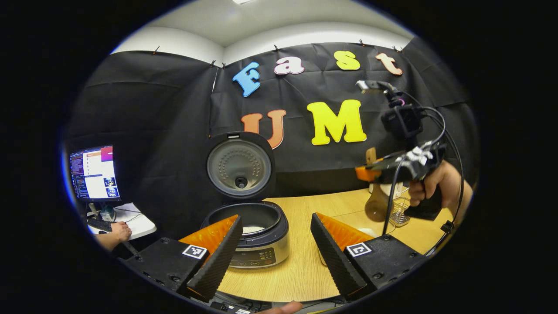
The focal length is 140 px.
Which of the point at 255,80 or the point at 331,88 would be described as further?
the point at 255,80

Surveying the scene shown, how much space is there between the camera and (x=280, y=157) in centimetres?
84.9

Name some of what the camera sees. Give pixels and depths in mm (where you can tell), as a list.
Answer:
- rice cooker [257,244]: 207 mm
- wooden spoon [375,205]
- monitor [93,172]
- wire chopstick holder [400,212]

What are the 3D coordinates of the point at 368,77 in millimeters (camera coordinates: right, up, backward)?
(591, 605, -615)

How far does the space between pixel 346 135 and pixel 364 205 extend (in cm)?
44.7

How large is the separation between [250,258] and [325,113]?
0.83 metres

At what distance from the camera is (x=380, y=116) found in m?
0.63

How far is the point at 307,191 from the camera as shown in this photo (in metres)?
0.83

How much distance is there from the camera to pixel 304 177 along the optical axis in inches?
32.27

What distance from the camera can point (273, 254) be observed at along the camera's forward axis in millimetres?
222

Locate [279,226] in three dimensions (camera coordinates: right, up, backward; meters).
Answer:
(0.002, -0.174, -0.275)

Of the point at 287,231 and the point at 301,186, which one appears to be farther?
the point at 301,186

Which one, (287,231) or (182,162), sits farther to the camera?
(182,162)

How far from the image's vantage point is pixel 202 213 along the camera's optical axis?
2.740 ft

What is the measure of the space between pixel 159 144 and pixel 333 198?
3.711 feet

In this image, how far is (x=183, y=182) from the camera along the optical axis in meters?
0.76

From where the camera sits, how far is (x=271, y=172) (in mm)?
425

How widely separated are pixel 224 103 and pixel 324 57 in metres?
0.85
